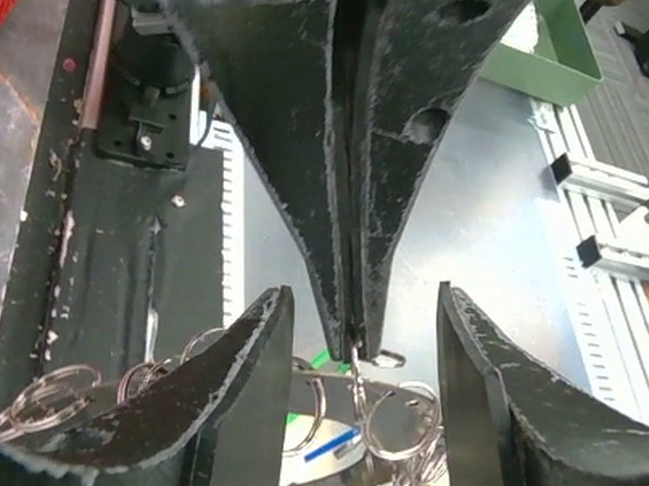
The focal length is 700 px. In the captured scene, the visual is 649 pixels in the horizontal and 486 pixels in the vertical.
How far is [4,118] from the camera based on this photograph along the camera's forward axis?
51.3 centimetres

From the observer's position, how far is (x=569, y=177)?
0.773 meters

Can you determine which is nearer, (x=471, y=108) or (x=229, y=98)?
(x=229, y=98)

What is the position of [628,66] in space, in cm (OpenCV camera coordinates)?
(133.5, -77.3, 292.4)

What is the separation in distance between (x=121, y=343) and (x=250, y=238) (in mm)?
134

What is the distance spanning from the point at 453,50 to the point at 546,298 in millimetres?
611

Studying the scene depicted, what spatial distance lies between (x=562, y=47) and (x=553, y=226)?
30.9cm

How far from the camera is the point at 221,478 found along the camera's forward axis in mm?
75

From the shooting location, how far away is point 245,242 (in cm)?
54.9

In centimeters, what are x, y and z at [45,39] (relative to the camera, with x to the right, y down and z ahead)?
(-22.4, -16.5, 56.7)

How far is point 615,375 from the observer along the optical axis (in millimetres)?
658

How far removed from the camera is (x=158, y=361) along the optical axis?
466mm

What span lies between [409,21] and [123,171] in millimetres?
468

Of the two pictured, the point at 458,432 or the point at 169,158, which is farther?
the point at 169,158

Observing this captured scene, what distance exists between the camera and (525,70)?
0.810m

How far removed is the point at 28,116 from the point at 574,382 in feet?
1.678

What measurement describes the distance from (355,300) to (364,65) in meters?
0.069

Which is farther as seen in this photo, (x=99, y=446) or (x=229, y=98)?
(x=229, y=98)

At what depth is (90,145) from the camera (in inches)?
20.92

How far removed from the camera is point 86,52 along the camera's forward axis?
1.902 ft

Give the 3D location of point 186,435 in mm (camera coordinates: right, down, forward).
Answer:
(-14, 20, 74)

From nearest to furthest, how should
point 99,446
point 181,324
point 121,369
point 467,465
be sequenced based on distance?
1. point 99,446
2. point 467,465
3. point 121,369
4. point 181,324

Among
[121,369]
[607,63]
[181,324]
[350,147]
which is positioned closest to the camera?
[350,147]
